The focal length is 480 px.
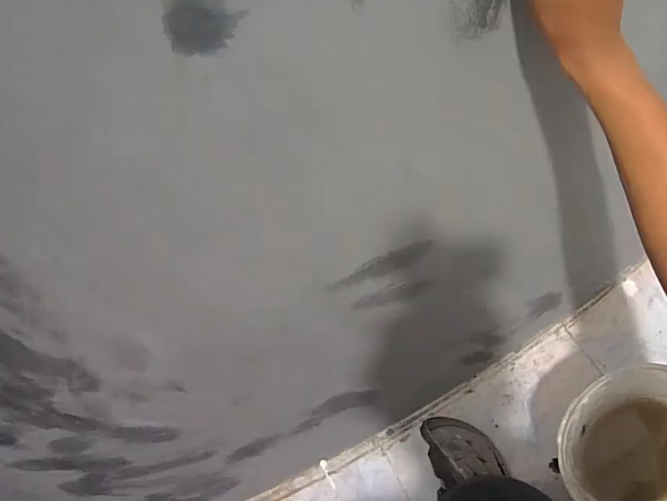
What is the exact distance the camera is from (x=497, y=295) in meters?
0.619

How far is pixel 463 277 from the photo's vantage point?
565 millimetres

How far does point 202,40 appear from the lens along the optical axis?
0.295 meters

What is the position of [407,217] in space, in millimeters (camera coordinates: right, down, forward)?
(73, -33, 465)

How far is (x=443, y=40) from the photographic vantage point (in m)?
0.340

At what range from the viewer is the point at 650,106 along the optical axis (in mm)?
264

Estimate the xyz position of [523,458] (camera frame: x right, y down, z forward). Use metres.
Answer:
(0.281, 0.345, 0.674)

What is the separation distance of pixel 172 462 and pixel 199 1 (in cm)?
69.7

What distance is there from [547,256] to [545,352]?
232mm

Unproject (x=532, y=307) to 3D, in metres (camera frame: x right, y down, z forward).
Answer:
(0.299, 0.093, 0.684)

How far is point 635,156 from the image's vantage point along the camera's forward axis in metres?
0.278

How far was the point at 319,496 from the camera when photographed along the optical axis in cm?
83.6

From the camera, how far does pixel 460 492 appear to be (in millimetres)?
540

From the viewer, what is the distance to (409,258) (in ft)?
1.678
